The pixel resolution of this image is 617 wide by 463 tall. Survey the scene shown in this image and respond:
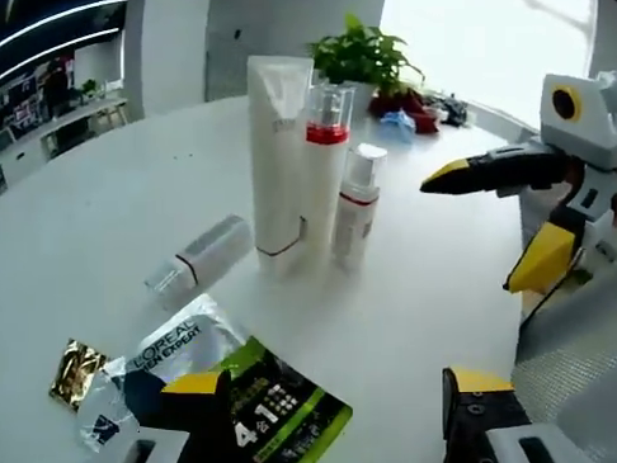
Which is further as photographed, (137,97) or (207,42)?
(207,42)

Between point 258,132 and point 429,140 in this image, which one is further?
point 429,140

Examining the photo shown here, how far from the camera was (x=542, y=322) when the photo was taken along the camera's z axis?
0.19m

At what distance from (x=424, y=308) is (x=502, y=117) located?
2.14 metres

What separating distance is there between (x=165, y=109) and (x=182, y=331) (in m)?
2.75

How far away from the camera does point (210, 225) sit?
12.29 inches

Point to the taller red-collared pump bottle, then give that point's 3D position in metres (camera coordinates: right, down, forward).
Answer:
(321, 178), at (0.011, -0.046, 0.230)

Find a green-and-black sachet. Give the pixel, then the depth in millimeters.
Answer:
(264, 417), 145 millimeters

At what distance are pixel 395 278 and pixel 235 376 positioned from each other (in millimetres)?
181

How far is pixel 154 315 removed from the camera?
0.667 ft

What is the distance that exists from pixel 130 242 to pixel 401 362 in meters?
0.32

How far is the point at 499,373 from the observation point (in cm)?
17.1

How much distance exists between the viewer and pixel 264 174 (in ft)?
0.61

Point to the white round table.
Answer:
(48,236)

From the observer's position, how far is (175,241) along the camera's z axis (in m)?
0.28

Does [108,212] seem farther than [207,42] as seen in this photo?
No

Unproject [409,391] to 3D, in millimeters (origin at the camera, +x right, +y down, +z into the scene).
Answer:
(75, 120, 166)

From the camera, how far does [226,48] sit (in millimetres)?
2568

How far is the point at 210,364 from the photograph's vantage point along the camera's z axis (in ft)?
0.56

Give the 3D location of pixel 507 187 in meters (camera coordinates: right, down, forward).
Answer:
(0.170, -0.043, 0.185)
